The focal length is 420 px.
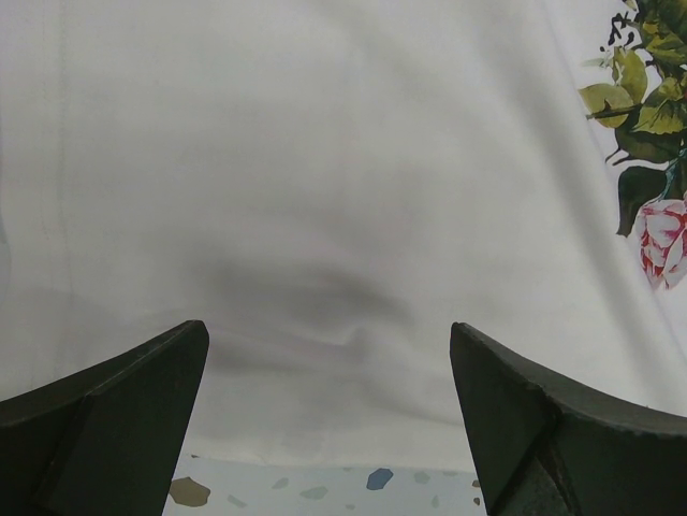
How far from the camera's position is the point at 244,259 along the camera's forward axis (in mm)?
179

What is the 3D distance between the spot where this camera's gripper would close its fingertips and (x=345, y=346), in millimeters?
51

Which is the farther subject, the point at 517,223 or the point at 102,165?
the point at 517,223

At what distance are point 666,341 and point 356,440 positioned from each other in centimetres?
17.7

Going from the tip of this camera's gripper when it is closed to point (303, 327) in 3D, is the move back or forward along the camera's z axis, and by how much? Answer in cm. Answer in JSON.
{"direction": "forward", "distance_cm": 4.3}

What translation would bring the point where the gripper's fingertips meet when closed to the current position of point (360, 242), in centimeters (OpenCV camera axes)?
(1.2, -3.3, 3.8)

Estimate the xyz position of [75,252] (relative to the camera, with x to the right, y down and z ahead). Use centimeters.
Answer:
(-11.1, -0.4, 16.7)

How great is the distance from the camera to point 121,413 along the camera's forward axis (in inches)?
3.60

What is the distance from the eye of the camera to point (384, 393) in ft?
0.680

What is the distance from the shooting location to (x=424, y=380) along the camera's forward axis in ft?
0.686

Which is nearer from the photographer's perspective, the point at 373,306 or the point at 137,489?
the point at 137,489

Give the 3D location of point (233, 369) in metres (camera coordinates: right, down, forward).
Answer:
(-0.053, 0.049, 0.190)

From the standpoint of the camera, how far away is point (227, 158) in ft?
0.552

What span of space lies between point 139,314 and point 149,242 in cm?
3.2

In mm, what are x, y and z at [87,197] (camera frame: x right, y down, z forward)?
(-103, -25, 163)

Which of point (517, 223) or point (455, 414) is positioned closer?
point (517, 223)

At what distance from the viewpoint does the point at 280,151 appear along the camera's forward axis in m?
0.171

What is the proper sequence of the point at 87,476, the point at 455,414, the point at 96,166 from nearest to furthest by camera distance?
the point at 87,476 → the point at 96,166 → the point at 455,414

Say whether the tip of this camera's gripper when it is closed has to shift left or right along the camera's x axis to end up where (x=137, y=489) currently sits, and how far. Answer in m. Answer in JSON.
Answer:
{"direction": "left", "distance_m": 0.042}

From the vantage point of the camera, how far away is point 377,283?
0.630 feet

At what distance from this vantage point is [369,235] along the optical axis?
18.6 centimetres

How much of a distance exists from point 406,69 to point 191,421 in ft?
0.600

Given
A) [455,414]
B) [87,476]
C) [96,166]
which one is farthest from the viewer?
[455,414]

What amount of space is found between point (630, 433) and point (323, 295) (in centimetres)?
14.3

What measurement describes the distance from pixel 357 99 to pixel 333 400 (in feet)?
0.453

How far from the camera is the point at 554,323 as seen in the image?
0.698 ft
